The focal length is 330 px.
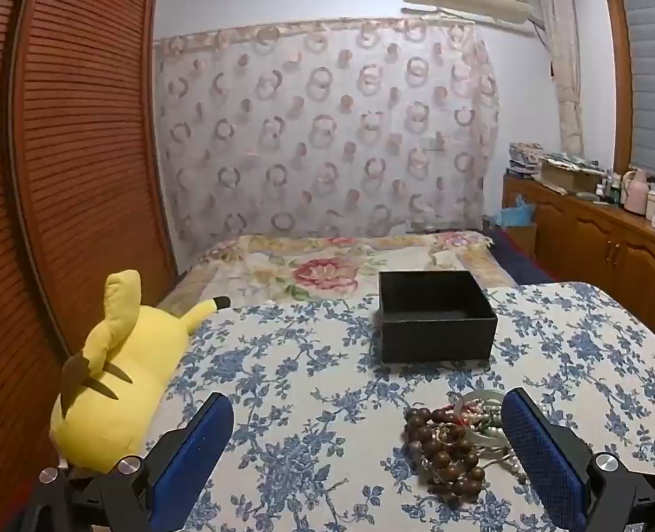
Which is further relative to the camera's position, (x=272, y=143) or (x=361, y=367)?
(x=272, y=143)

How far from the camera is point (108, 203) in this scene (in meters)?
0.884

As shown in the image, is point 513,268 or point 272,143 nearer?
point 513,268

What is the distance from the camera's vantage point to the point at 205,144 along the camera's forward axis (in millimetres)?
2028

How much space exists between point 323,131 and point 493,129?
46.28 inches

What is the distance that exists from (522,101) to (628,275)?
1.525m

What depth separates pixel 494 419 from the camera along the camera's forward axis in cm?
23.8

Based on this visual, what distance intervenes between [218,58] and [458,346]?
89.01 inches

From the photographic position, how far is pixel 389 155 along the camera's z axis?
2.106 meters

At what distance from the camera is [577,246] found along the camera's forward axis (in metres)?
1.416

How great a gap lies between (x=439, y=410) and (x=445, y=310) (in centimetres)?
20.8

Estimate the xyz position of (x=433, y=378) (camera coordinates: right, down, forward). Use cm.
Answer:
(11.1, 11.8, 32.5)

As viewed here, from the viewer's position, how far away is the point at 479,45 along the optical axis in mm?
1765

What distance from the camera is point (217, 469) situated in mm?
240

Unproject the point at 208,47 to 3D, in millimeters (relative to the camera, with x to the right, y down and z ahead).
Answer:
(-831, -1458, 1773)

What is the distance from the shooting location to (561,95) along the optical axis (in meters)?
1.634

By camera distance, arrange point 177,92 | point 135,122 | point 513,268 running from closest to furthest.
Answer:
point 135,122 < point 513,268 < point 177,92

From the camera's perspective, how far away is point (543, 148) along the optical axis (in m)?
2.072

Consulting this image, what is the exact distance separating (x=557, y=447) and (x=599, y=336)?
0.424 meters

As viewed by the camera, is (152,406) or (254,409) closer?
(254,409)

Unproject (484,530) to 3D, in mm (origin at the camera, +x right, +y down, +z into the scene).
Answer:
(107, 188, 162)

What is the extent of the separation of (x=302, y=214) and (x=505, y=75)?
5.837 ft

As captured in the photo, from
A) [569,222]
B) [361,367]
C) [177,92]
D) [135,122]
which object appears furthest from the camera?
[177,92]
